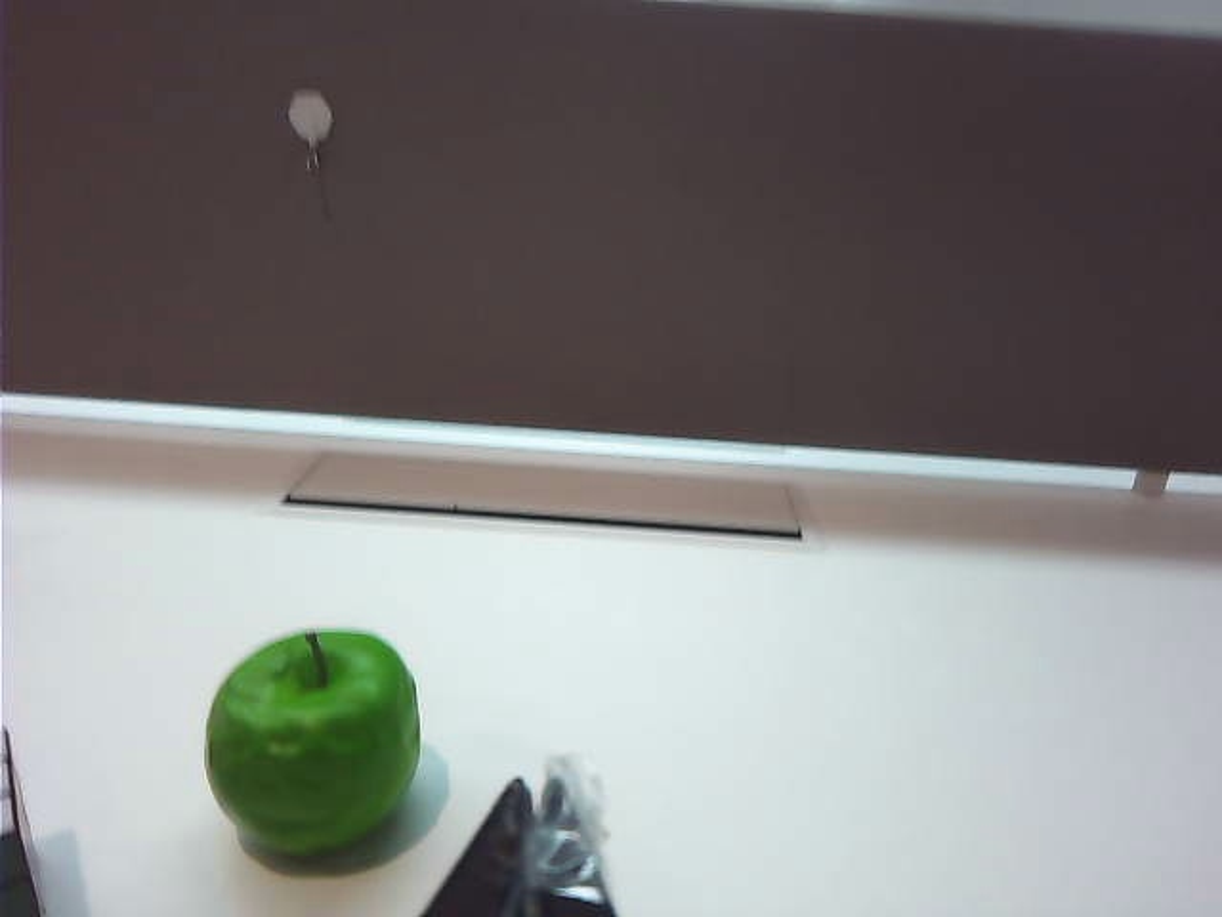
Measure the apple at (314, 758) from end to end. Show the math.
True size ≈ 8.2 cm
Endpoints: (301, 633), (324, 852)
Size in pixels = √((324 − 301)² + (852 − 633)²) = 220 px
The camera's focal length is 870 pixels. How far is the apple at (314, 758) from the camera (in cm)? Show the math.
Distance = focal length × true size ÷ size in pixels = 870 × 8.2 ÷ 220 = 32.4 cm
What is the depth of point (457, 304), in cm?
67.6
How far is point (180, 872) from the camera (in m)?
0.327
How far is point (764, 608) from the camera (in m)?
0.523
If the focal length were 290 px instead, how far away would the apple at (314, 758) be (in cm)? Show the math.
Distance = focal length × true size ÷ size in pixels = 290 × 8.2 ÷ 220 = 10.8 cm
